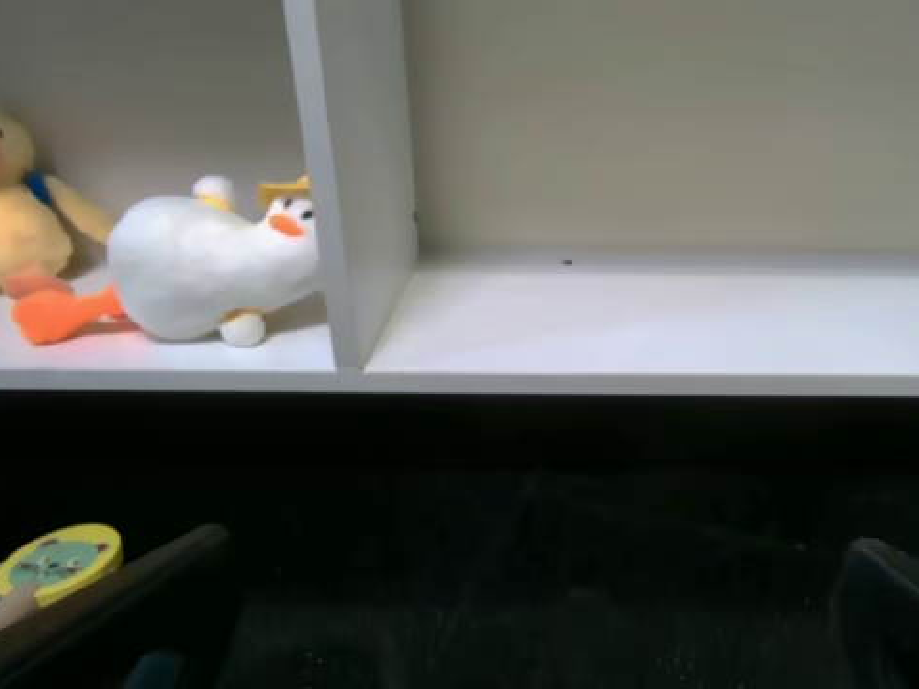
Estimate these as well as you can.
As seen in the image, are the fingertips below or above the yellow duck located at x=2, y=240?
The fingertips appear below the yellow duck located at x=2, y=240 in the image.
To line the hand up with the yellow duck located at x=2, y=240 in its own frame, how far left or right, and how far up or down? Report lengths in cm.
You'd move 33.1cm to the left and 4.6cm down.
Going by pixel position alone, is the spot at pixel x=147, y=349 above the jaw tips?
Yes.
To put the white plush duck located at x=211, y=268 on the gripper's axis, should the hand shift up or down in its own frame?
It's down.
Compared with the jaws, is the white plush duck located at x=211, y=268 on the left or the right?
Left for the white plush duck located at x=211, y=268.
